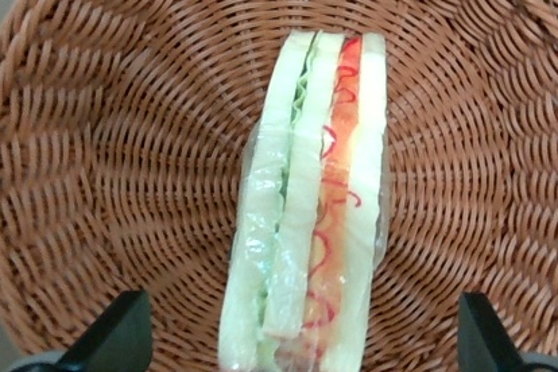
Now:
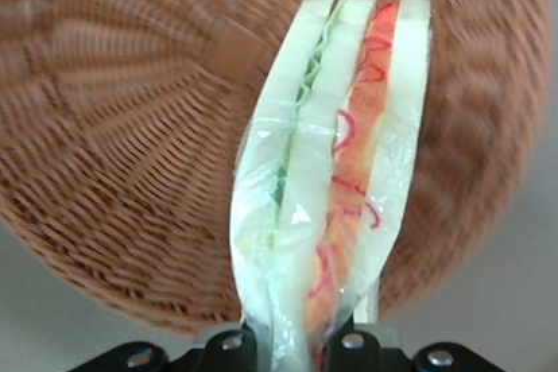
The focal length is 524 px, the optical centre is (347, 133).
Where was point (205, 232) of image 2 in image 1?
hidden
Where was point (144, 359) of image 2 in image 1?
on the gripper
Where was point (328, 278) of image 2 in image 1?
moved
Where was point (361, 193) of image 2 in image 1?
moved
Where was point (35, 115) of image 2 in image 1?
[65, 208]
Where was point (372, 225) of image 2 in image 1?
moved
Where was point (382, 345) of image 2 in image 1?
on the gripper
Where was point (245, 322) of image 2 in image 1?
on the gripper
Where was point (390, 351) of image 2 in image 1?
on the gripper
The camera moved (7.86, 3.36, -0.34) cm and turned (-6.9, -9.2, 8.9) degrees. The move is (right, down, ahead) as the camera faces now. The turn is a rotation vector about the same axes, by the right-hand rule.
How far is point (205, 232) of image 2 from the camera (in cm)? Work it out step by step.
Match in image 1: hidden, so can't triangulate
Depth by eye ≈ 30.7 cm
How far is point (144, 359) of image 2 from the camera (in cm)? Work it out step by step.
Match in image 1: it moves with the camera, so can't triangulate
Depth by eye ≈ 10.9 cm
